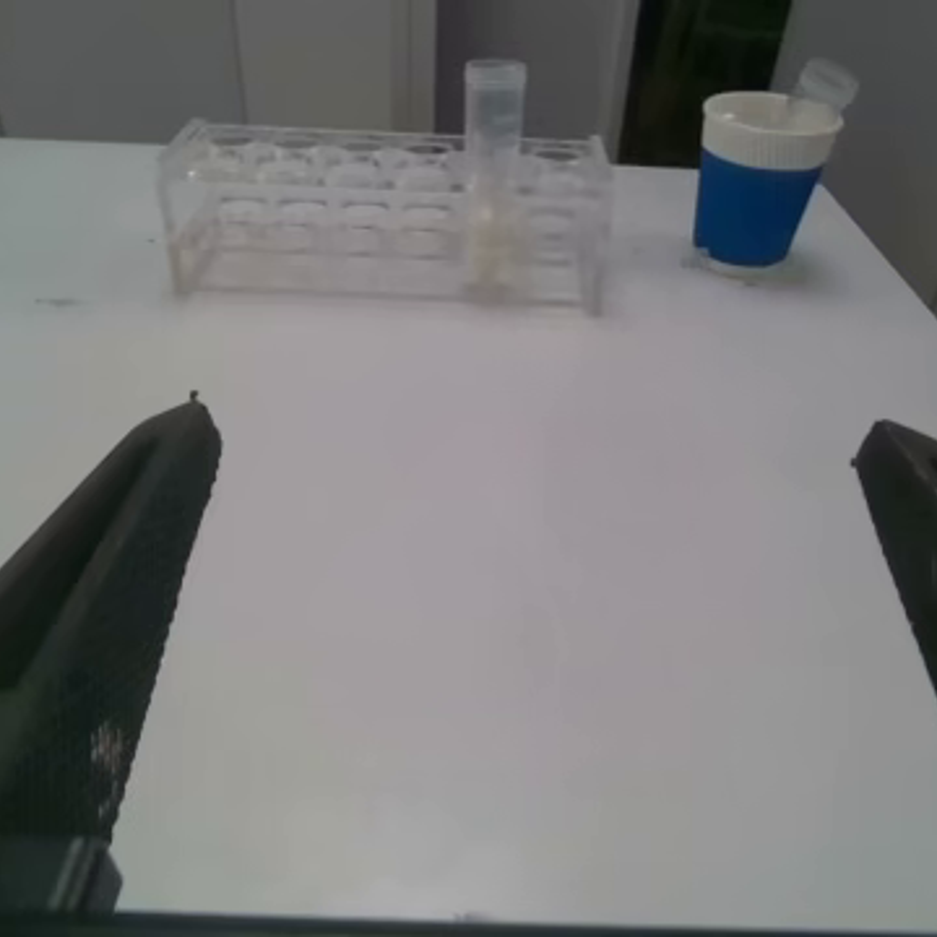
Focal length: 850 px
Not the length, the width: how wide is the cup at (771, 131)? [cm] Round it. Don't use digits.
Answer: Six centimetres.
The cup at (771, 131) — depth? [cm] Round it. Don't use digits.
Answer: Forty-five centimetres.
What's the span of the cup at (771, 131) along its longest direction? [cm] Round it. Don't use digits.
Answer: Ten centimetres.
